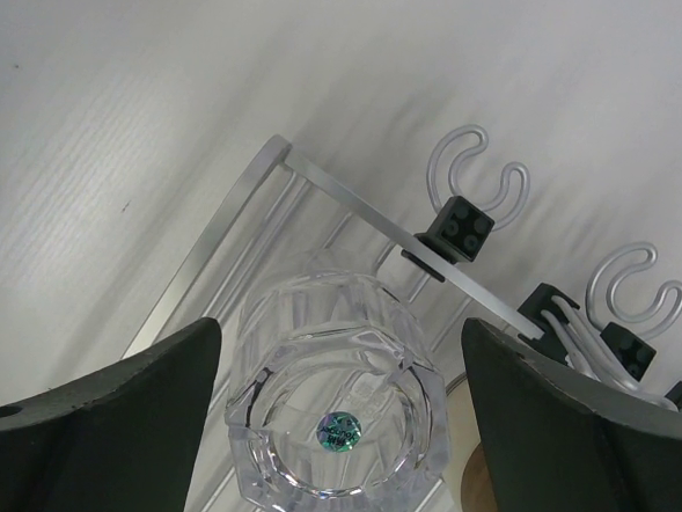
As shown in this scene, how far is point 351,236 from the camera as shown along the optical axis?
254mm

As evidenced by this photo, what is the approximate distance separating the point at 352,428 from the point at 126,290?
0.563 feet

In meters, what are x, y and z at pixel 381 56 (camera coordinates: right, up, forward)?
(0.022, 0.106, 0.241)

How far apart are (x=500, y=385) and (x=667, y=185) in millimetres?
228

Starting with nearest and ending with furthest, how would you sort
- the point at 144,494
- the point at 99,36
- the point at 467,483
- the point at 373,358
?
the point at 144,494 < the point at 373,358 < the point at 467,483 < the point at 99,36

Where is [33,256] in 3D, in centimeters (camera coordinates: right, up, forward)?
(-16.6, 0.0, 24.5)

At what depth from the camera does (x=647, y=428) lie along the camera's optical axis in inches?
2.43

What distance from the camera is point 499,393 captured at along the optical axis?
0.110m

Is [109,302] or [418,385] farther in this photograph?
[109,302]

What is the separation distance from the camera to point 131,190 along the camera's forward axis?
24.4cm

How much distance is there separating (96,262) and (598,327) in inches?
10.09

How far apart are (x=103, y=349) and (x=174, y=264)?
64 mm

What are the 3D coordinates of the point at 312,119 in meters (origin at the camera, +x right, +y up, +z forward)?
(-0.015, 0.073, 0.244)

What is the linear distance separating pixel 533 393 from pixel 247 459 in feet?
0.288

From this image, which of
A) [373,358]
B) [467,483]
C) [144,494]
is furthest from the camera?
[467,483]

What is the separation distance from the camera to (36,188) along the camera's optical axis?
241mm

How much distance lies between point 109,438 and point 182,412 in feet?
0.113

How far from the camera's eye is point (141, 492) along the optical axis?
3.67 inches

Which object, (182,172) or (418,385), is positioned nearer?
(418,385)

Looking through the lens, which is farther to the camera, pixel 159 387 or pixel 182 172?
pixel 182 172

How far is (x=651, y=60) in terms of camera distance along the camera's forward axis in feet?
0.820

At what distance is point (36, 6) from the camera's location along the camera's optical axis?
8.99 inches

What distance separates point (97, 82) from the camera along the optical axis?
0.235m
